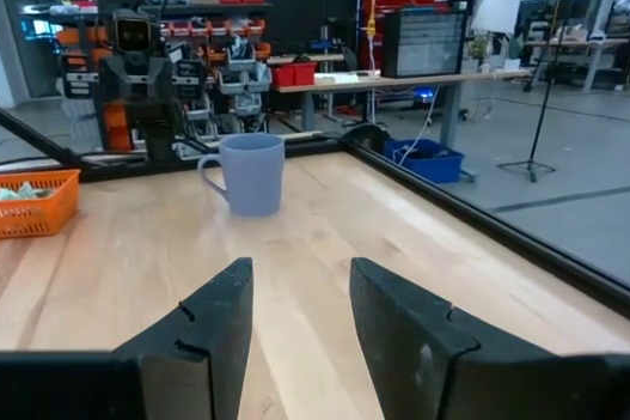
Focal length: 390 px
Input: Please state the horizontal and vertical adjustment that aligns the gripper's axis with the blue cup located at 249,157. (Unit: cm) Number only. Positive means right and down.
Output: [-2.8, 5.6]
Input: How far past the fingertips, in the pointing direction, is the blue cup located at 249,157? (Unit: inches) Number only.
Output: 14.9
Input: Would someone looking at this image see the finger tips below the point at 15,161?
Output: yes
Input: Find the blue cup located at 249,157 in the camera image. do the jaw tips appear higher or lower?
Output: lower
